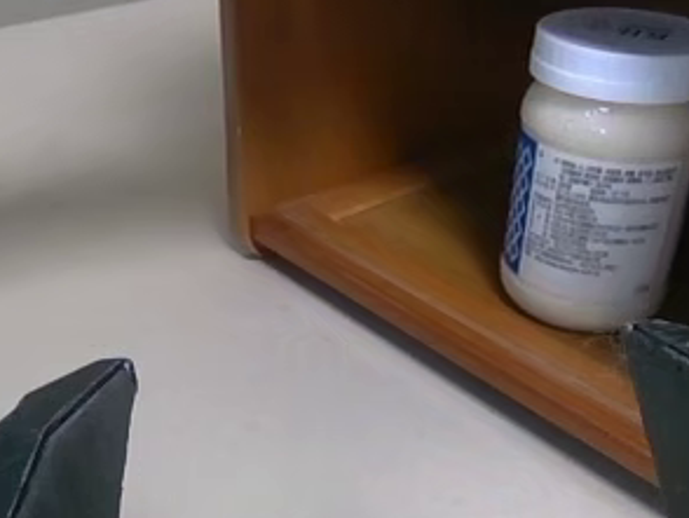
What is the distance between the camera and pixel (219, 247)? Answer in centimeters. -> 38.7cm
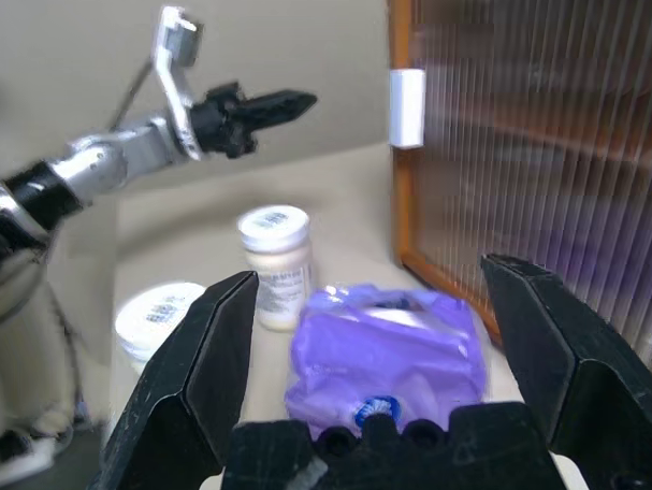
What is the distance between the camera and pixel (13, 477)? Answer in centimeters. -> 94.3cm
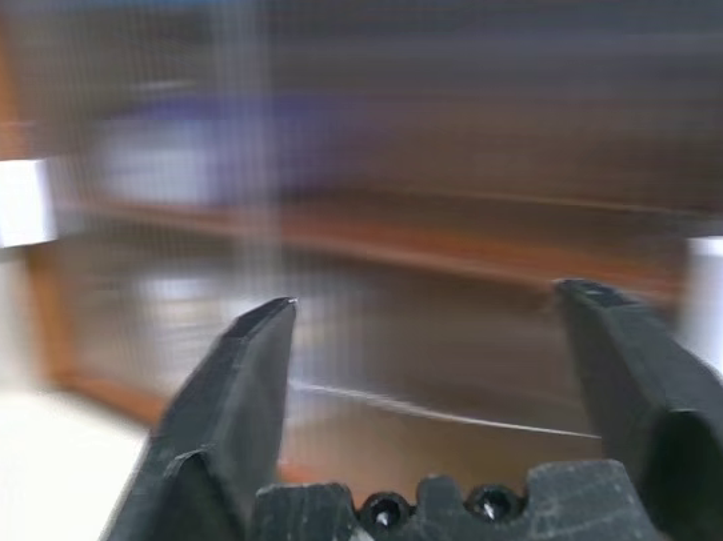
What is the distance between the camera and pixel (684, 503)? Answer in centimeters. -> 6.8cm
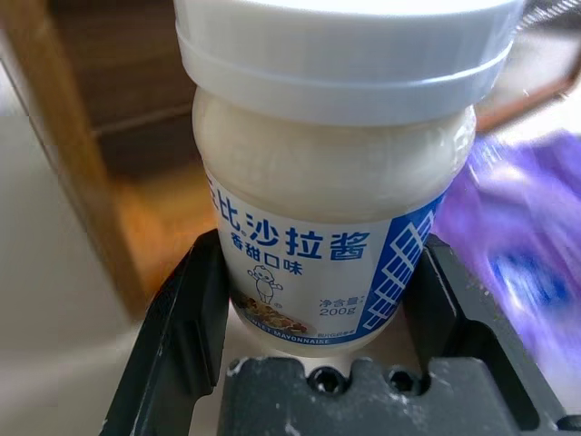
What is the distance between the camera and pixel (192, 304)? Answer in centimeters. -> 7.2cm
